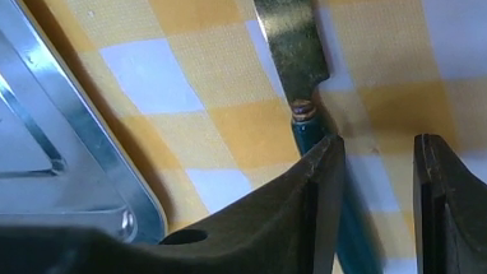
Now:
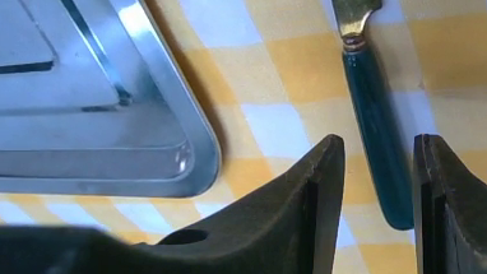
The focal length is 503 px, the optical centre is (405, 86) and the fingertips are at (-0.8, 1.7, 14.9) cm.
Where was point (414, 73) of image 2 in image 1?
[368, 139]
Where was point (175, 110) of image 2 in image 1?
[111, 175]
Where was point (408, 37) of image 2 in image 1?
[359, 104]
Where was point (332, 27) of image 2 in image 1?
[277, 94]
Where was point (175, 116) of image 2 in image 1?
[112, 181]
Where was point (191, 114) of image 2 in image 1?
[130, 179]
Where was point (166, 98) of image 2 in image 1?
[101, 164]
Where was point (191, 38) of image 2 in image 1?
[126, 105]
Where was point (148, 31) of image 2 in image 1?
[76, 98]
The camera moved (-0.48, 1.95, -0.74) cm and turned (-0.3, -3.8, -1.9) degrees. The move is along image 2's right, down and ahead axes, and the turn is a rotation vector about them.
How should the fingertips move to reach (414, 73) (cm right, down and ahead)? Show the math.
Same point in image 1: (368, 139)
Lens distortion: small
With the camera's turn undone = (368, 139) rotated by (0.3, 3.8, 1.9) degrees = (400, 135)
Disparity in y = 135 − 73 = 62 px
Pixels from centre = 135 − 86 = 49 px
Depth = (focal length × move down − pixels from centre × move ahead) ÷ disparity = (503 × 1.95 − 49 × (-0.74)) ÷ 62 = (980.85 − (-36.26)) ÷ 62 = 1017.11 ÷ 62 = 16.4 cm
Right of the camera = (x − centre x) × depth ÷ focal length = (414 − 405) × 16.4 ÷ 503 = 0.3 cm
Down from the camera = (y − centre y) × depth ÷ focal length = (73 − 86) × 16.4 ÷ 503 = -0.4 cm
Offset = (right, down, depth) − fingertips = (0.3, -0.4, 16.4) − (-0.8, 1.7, 14.9) = (1.1, -2.1, 1.5) cm
If I closed now, would that point be between the fingertips? no
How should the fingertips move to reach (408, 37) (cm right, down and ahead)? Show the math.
Same point in image 1: (359, 104)
Lens distortion: small
With the camera's turn undone = (359, 104) rotated by (0.3, 3.8, 1.9) degrees = (392, 100)
Disparity in y = 100 − 37 = 63 px
Pixels from centre = 100 − 86 = 14 px
Depth = (focal length × move down − pixels from centre × move ahead) ÷ disparity = (503 × 1.95 − 14 × (-0.74)) ÷ 63 = (980.85 − (-10.36)) ÷ 63 = 991.21 ÷ 63 = 15.7 cm
Right of the camera = (x − centre x) × depth ÷ focal length = (408 − 405) × 15.7 ÷ 503 = 0.1 cm
Down from the camera = (y − centre y) × depth ÷ focal length = (37 − 86) × 15.7 ÷ 503 = -1.5 cm
Offset = (right, down, depth) − fingertips = (0.1, -1.5, 15.7) − (-0.8, 1.7, 14.9) = (0.9, -3.2, 0.8) cm
If I closed now, would that point be between the fingertips? no
